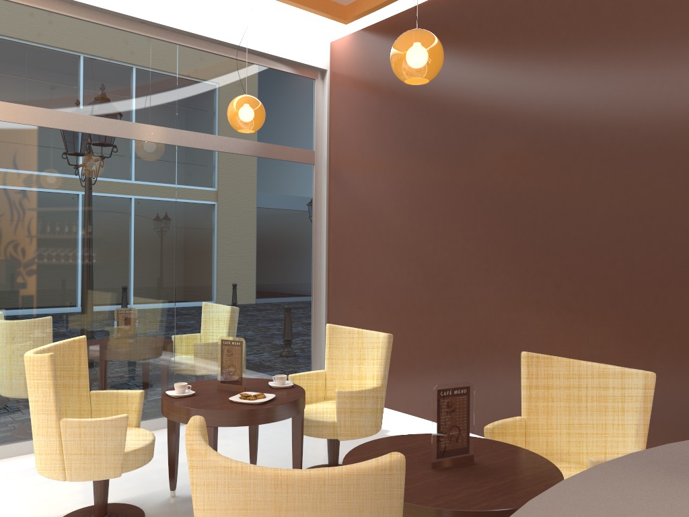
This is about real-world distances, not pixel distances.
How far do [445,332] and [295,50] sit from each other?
3192mm

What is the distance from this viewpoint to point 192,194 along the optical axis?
5.41m

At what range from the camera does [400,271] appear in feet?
18.1

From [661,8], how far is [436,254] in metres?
2.43

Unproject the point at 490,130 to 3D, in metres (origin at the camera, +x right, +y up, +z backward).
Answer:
(1.15, 1.01, -4.72)

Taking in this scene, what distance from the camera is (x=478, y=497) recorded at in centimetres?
210

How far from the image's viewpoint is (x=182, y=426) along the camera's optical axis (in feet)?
17.4

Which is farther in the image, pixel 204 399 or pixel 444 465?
pixel 204 399

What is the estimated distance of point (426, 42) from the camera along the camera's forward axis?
318 centimetres

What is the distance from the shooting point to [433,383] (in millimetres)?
5183

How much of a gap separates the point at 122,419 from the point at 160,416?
2217mm

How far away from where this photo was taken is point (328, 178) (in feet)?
20.7

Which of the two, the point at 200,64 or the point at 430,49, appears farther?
the point at 200,64

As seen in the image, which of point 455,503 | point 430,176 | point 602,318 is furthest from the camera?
point 430,176

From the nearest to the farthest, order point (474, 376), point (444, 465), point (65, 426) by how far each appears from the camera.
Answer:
1. point (444, 465)
2. point (65, 426)
3. point (474, 376)

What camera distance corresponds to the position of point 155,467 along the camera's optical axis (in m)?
4.28

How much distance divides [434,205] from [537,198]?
1.05 meters

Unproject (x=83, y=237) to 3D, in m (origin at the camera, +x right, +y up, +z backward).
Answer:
(-2.09, 0.17, -4.79)

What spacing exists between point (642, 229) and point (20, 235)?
4.35 metres

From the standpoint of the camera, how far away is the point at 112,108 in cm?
494

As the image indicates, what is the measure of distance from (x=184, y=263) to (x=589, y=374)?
3571 mm

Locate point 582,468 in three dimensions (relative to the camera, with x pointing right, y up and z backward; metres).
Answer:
(1.20, -1.06, -3.01)

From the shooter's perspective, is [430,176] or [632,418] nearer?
[632,418]
